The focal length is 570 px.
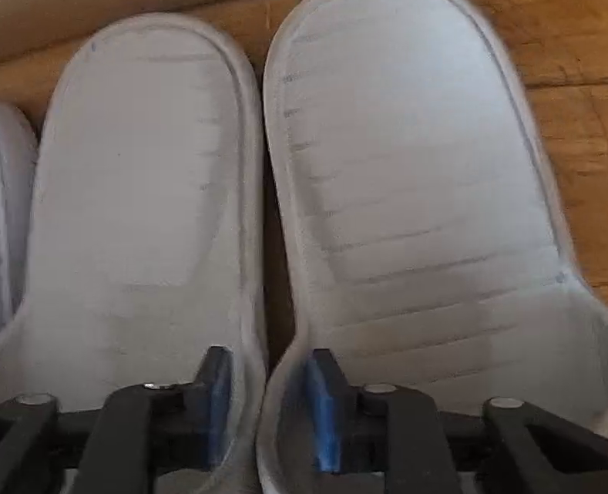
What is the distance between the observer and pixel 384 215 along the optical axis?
0.148 meters

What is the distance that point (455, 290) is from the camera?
0.142 metres

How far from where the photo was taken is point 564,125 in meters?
0.174

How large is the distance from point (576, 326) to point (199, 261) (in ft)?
0.329

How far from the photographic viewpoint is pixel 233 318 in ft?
0.480

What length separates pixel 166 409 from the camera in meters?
0.099

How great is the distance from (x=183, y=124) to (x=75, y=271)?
0.175 feet

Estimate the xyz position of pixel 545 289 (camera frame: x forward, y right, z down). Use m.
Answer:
(0.137, 0.062, 0.010)

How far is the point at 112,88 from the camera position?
168mm

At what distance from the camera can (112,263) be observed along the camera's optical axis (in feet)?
0.515

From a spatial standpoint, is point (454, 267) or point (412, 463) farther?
point (454, 267)

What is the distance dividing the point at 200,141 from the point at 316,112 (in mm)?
34

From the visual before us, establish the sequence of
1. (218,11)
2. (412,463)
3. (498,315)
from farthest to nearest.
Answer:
(218,11) → (498,315) → (412,463)

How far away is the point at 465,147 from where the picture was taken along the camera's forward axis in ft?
0.483

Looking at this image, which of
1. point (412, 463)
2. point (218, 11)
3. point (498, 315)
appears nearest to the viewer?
point (412, 463)

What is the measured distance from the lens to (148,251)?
0.512ft

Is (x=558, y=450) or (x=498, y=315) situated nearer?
(x=558, y=450)

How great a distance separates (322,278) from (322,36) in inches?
2.76

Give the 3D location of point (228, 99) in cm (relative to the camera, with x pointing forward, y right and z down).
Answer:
(16.3, -2.2, -4.3)

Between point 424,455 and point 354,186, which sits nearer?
point 424,455

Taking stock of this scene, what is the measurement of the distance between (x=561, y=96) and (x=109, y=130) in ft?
0.480

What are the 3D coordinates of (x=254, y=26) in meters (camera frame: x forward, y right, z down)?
(0.204, -0.018, -0.083)

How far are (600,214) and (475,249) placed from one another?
0.195ft
